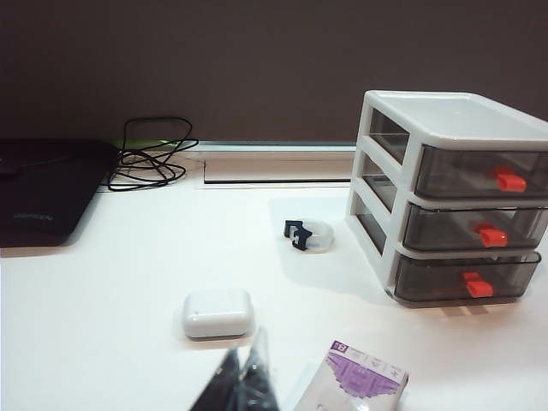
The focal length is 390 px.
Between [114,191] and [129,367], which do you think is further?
[114,191]

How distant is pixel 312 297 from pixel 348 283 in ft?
0.141

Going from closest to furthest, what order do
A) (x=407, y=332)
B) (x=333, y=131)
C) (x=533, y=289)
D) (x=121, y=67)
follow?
(x=407, y=332), (x=533, y=289), (x=121, y=67), (x=333, y=131)

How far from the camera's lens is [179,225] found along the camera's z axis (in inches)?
17.75

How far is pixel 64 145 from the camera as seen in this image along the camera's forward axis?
594 mm

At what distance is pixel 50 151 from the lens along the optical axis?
565 mm

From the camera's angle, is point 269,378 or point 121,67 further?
point 121,67

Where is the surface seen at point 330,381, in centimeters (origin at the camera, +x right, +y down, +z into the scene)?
(3.1, 10.9, 24.2)

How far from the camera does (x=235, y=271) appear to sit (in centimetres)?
38.3

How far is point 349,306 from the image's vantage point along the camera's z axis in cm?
34.8

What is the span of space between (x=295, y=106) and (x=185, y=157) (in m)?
0.201

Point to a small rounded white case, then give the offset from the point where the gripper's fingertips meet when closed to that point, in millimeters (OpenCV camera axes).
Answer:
[218,312], offset (-39, 45, 207)

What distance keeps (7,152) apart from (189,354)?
44.7 centimetres

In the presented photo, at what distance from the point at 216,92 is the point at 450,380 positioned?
0.510m

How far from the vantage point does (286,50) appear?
1.971 feet

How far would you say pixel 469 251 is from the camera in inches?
13.11

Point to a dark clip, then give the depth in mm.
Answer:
(306,234), 423 mm

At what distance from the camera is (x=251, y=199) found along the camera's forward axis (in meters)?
0.519

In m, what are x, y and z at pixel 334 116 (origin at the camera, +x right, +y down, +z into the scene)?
(0.091, -0.155, 0.665)
